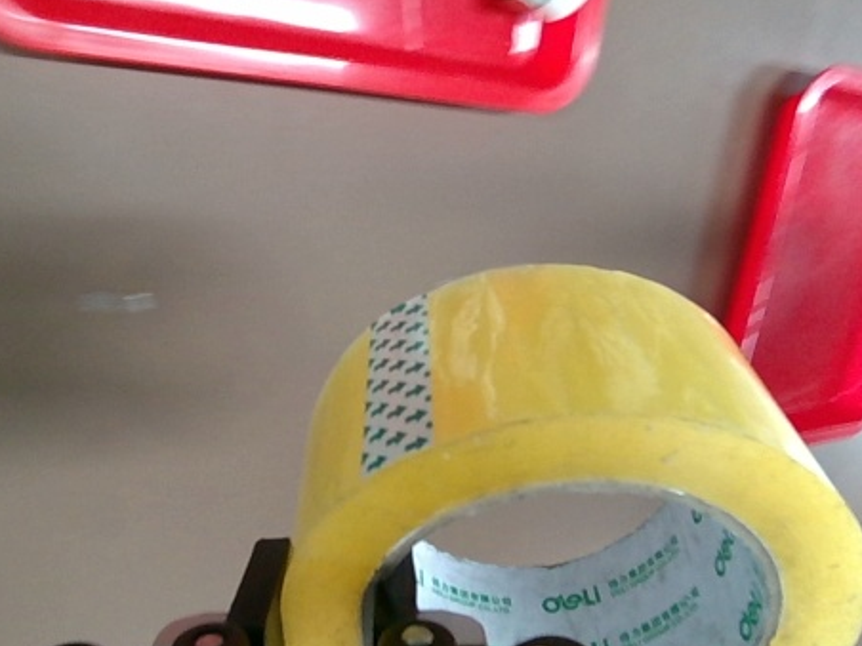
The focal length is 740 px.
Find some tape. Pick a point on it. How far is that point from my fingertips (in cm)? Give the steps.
Where the fingertips would meet: pixel (333, 581), depth ~ 16.4 cm
Tape: pixel (512, 383), depth ~ 12.4 cm
Forward = object depth - fingertip depth = 12.4 - 16.4 = -4.0 cm
Right of the fingertips ~ 3.3 cm
Down from the fingertips ~ -4.8 cm
Total distance = sqrt(forward**2 + right**2 + down**2) = sqrt((-4.0)**2 + 3.3**2 + (-4.8)**2) = 7.1 cm
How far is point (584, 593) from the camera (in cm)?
18.8
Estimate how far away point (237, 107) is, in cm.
37.3
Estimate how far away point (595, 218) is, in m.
0.51
